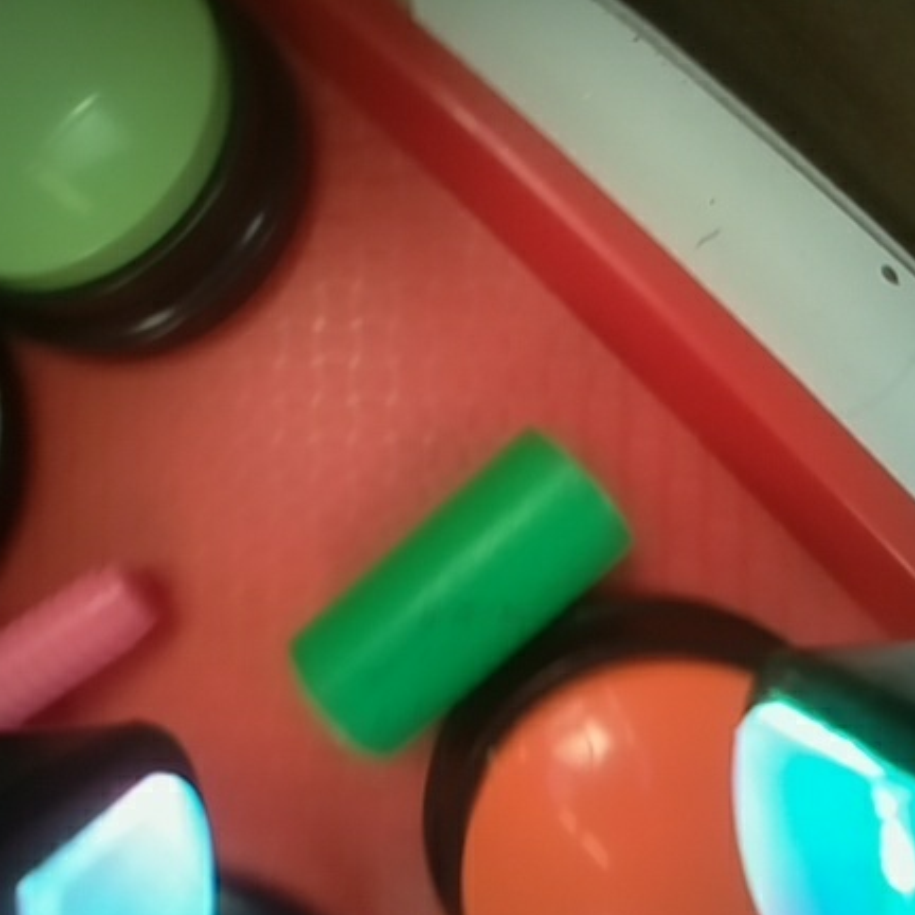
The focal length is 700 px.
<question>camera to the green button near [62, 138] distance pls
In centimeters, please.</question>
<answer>around 12.2 cm</answer>
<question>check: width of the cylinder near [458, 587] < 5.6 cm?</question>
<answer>yes</answer>
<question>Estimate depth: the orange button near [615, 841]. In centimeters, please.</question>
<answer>around 11.0 cm</answer>
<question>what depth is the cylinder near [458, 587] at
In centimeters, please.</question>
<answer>around 11.8 cm</answer>
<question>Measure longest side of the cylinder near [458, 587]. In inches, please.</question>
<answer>around 2.4 in</answer>
